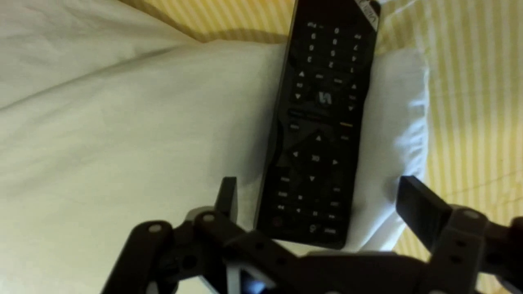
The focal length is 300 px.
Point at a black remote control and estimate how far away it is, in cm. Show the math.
Pixel: (316, 131)
Edge pixels: (273, 111), (361, 126)
Size in the image = sqrt((361 - 273)^2 + (126 - 111)^2) = 89 px
True size ≈ 5.2 cm
Distance from the camera = focal length * true size / size in the image = 300 * 5.2 / 89 = 17.5 cm
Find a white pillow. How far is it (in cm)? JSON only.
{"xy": [163, 134], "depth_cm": 16.5}
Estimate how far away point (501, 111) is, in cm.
21.5
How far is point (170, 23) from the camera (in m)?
0.23
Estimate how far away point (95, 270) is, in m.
0.17
